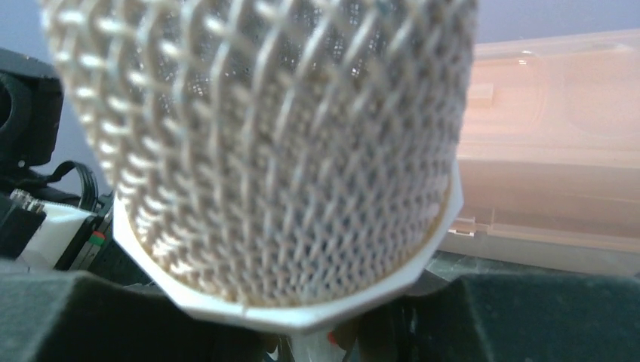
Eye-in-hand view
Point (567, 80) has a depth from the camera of 0.317 meters.
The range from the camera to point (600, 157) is 0.263 meters.
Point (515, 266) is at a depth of 0.429 meters.
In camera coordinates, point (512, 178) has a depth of 0.308 meters.
